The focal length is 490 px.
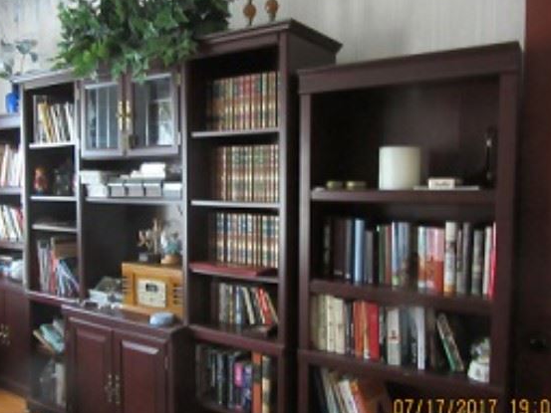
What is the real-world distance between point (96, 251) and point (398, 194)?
1.64 metres

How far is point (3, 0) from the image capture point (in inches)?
137

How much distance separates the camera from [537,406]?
1633 mm

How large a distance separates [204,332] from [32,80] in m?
1.68

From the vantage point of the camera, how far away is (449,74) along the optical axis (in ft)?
5.01

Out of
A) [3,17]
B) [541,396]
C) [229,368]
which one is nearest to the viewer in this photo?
[541,396]

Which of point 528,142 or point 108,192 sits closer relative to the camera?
point 528,142

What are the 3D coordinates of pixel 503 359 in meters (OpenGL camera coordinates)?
(0.68, -0.46, -1.46)

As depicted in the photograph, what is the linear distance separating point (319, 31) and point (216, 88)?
52 cm

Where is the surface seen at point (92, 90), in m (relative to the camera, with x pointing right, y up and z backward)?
(-0.90, 0.57, -2.37)

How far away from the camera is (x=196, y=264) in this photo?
2.06 metres

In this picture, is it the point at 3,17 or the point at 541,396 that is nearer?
the point at 541,396

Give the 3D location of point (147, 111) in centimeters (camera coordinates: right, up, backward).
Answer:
(-58, 43, -221)

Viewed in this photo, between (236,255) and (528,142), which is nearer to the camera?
(528,142)

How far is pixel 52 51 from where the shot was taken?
10.5 ft

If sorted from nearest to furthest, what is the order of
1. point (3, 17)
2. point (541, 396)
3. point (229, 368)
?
point (541, 396) → point (229, 368) → point (3, 17)

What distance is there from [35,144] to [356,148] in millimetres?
1803

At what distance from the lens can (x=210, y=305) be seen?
2.15m

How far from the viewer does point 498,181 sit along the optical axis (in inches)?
57.4

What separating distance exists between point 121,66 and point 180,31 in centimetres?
34

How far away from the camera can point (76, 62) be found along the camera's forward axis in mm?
2155

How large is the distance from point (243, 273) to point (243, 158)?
47 cm

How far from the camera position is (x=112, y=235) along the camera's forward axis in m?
2.61
